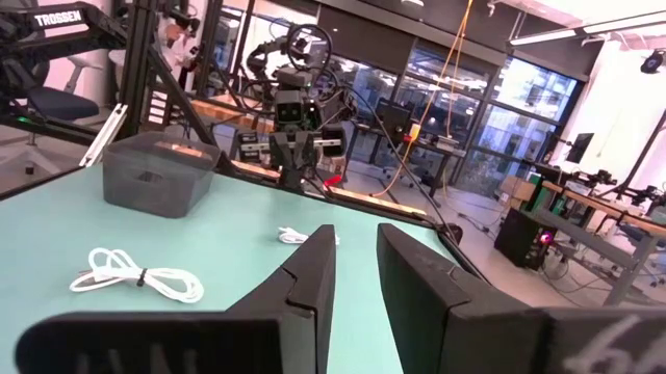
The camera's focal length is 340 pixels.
Need to know if the spot at column 505, row 39 is further from the camera than the spot at column 616, row 274. Write 1 for yes and 0 for no.
Answer: 1
Give the 3D distance separating the spot at column 460, row 113 and the spot at column 505, row 39. Answer in m.
Answer: Looks like 1.07 m.
What's the distance to the spot at column 593, row 175 from the camera position? Answer in m.
Answer: 3.31 m.
Taking the spot at column 139, row 235 as the reference, how far behind it is the spot at column 603, row 62 in depth? Answer in m.
Answer: Around 3.97 m, I think.
Estimate depth: the spot at column 634, row 249. Answer in m.
Answer: Close to 2.76 m.
what depth is the spot at column 460, row 113 at
Answer in m.
Answer: I'd say 4.57 m.
